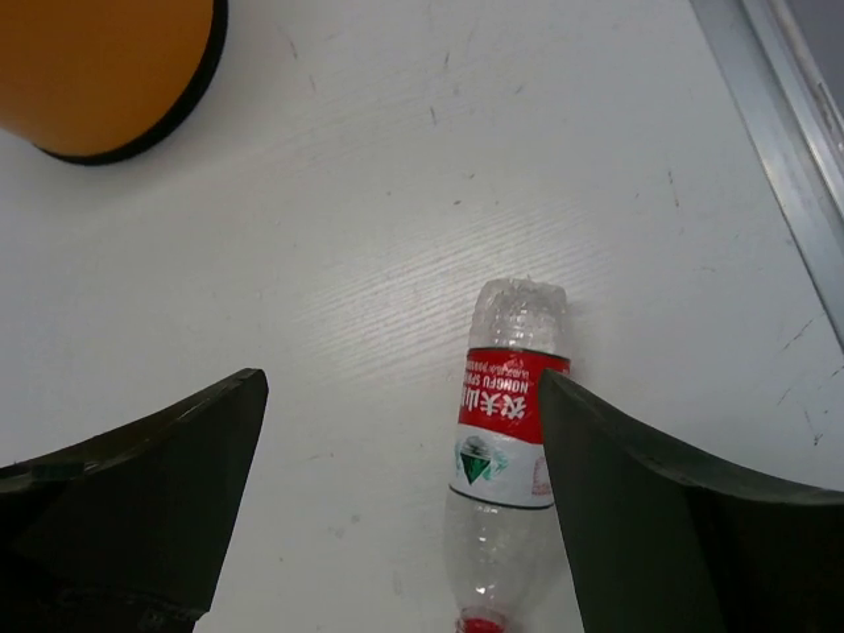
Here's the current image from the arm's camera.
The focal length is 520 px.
### If a hook dragged the metal rail at 778,145 horizontally until it reached the nearer side edge of the picture, would it move left or right?
[A] left
[B] right
B

### Seen from the wrist camera, if the arm fetches the metal rail at 778,145 and brings it back to the gripper's starting point, is the trip back a move to the left?
[A] no
[B] yes
B

